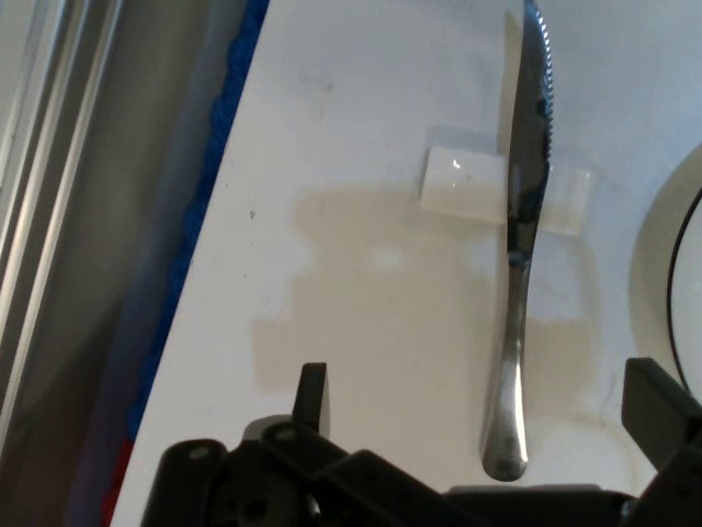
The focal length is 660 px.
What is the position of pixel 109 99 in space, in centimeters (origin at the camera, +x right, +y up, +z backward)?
(-17.2, 11.6, -47.6)

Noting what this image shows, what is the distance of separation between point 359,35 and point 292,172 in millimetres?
76

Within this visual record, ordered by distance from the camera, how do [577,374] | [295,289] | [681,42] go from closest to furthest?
[681,42] → [577,374] → [295,289]

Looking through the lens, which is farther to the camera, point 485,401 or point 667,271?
point 485,401

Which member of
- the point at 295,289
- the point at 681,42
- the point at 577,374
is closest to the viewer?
the point at 681,42

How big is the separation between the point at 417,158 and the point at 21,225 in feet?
0.870

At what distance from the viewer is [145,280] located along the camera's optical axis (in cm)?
64.1

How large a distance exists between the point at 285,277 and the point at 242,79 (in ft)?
0.801

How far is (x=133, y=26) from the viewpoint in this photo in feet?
1.494

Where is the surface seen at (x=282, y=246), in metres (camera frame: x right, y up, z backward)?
(-0.037, 0.009, -0.353)

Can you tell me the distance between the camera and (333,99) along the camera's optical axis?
33.7 centimetres

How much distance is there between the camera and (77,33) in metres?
0.402

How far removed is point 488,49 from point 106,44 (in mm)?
249

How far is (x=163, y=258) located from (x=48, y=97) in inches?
9.62

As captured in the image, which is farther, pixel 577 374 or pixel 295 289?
pixel 295 289

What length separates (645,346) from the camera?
307mm

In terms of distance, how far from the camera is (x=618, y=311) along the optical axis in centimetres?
30.8

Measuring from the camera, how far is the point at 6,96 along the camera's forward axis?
1.327 ft

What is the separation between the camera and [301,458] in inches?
4.61

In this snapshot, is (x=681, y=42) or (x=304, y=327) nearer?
(x=681, y=42)

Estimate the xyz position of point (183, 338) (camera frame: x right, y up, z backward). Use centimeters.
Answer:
(-9.5, -4.3, -37.6)

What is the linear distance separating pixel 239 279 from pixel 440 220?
4.51 inches

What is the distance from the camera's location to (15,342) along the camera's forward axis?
0.461 m
